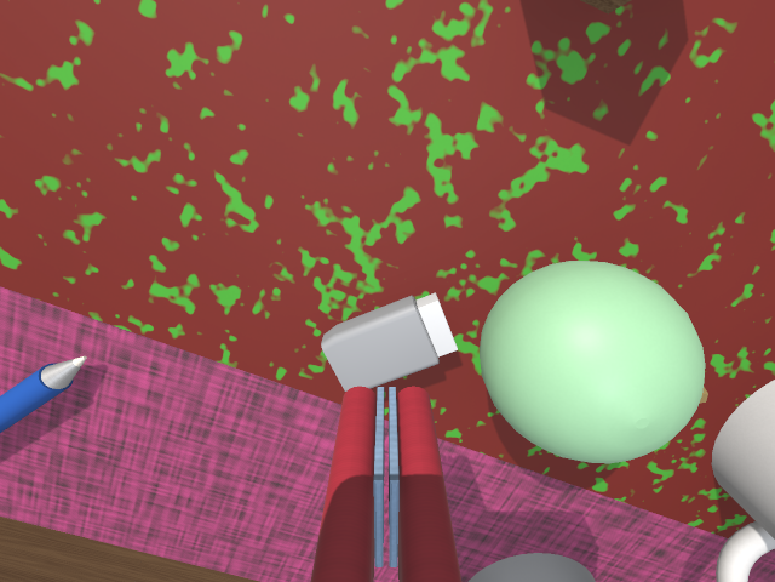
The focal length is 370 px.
Input: Is the fingertip distance to the ball at 592,361 shorter than 22 millimetres?
Output: nope
Input: Pixel 600,545: how do the jaws need to move on all three axes to get there in mm?
Output: right 109 millimetres, then down 129 millimetres, then forward 60 millimetres
Input: What advance is still needed to bring the fingertips level with pixel 385,110 in mm?
Output: around 58 millimetres
Input: Determine the axial distance between the fingertips and the plug at 389,342. In mm, please.
Output: around 46 millimetres
Input: State the lateral offset of the plug at 389,342 with respect to the gripper tips. In mm, please.
Output: right 1 millimetre
